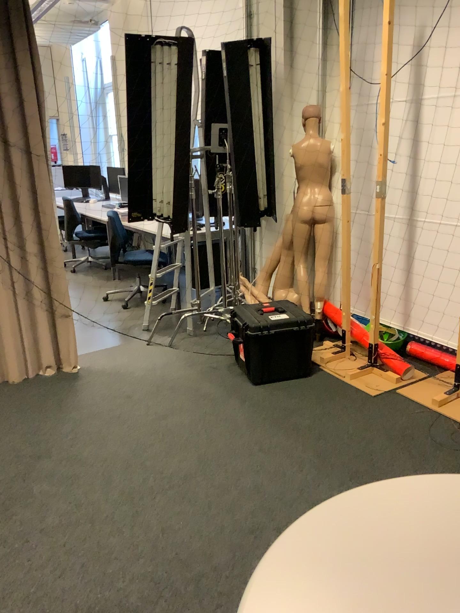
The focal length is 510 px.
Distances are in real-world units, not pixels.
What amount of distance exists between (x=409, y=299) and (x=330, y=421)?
47.3 inches

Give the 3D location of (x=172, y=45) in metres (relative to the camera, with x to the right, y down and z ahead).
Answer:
(-0.39, -1.75, 3.51)

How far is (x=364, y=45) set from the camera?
3.53 metres

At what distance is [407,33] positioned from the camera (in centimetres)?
322

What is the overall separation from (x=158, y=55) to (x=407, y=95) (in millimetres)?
1690

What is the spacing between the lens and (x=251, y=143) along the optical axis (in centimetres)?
370

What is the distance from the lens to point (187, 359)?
3758 millimetres

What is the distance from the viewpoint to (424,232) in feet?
11.1

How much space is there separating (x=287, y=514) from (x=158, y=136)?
2.68 metres

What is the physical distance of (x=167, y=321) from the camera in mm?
4484

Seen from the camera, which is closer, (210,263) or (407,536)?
(407,536)

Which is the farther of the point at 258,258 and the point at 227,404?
the point at 258,258

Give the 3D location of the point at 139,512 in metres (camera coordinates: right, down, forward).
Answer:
(-0.39, 0.91, 2.18)

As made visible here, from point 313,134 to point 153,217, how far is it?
135 centimetres

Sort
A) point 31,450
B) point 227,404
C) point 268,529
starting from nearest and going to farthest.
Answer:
point 268,529 < point 31,450 < point 227,404

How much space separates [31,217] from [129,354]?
3.97ft

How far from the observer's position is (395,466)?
2434mm

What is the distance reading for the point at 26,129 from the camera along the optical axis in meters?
3.21

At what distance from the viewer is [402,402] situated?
302 centimetres

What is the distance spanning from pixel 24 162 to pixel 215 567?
8.61ft

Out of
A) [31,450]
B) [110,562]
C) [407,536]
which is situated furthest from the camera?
[31,450]

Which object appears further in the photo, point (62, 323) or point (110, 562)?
point (62, 323)

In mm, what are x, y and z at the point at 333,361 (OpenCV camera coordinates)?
(713, 424, 3494)
